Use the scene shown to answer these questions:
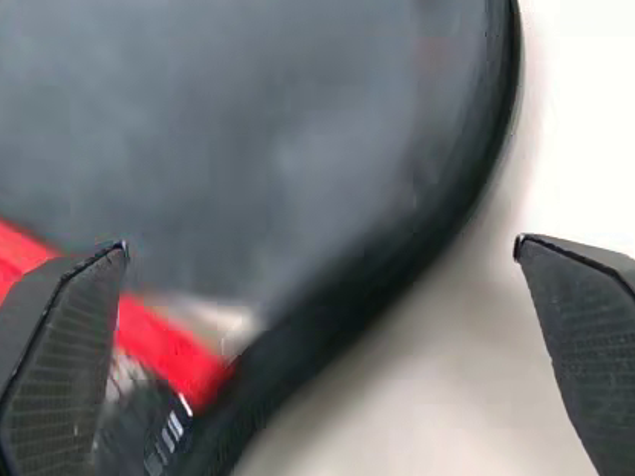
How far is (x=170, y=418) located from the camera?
127 mm

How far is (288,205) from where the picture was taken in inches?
5.61

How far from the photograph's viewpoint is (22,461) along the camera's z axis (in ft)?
0.197

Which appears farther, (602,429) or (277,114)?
(277,114)

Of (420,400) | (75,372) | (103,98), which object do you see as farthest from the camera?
(103,98)

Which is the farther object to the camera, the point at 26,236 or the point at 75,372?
the point at 26,236

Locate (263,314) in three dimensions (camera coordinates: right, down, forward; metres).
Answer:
(-0.012, 0.017, 0.135)

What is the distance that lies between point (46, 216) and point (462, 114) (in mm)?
112

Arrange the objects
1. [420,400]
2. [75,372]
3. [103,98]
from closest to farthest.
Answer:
[75,372]
[420,400]
[103,98]

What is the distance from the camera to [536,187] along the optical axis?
140mm

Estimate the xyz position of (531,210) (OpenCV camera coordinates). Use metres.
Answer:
(0.047, -0.006, 0.139)

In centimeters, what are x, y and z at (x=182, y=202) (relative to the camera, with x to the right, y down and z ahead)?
(-3.4, -0.9, 15.2)

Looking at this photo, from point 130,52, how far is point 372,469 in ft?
0.425

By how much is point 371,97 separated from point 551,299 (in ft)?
0.217

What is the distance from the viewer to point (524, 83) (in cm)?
14.9

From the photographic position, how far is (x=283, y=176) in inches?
5.72

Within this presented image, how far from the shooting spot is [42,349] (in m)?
0.065

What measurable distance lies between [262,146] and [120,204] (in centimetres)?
4.2

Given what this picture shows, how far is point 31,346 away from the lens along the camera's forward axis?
6.4 centimetres

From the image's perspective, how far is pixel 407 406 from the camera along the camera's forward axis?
0.132m

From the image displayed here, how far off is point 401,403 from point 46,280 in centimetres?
8.2

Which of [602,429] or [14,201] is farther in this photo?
[14,201]
